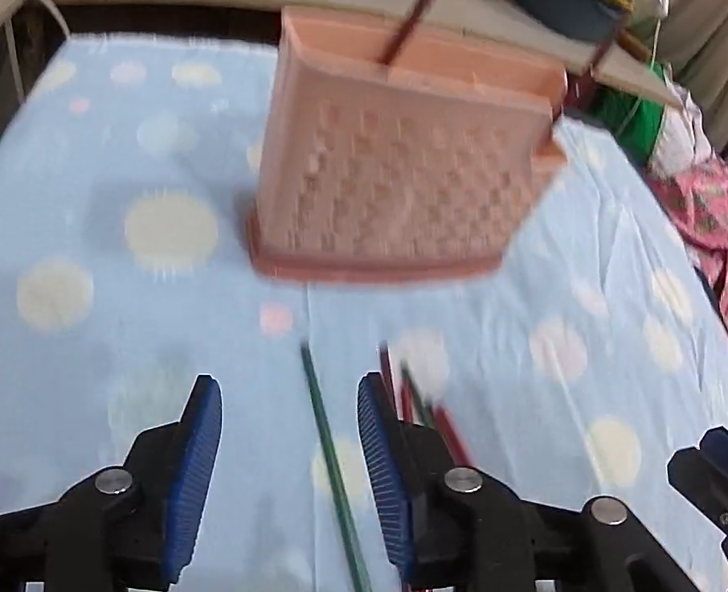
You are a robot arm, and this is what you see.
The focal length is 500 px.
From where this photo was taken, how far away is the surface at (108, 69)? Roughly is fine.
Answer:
38 cm.
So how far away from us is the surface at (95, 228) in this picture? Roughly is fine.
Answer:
28 cm.
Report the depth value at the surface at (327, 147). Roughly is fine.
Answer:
23 cm.
